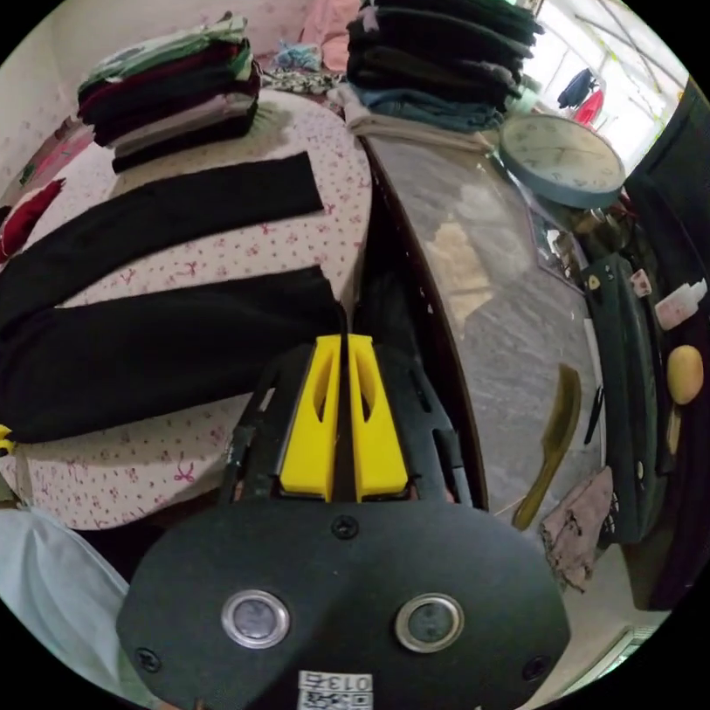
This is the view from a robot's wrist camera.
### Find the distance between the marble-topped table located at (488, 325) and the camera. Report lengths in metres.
0.273

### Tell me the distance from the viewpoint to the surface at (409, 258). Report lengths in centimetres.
32.7

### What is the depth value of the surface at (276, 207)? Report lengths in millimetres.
300

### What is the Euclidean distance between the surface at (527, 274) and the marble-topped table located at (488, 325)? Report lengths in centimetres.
13.8

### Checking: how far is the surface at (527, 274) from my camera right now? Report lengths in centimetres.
31.0

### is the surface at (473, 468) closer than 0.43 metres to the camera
Yes.

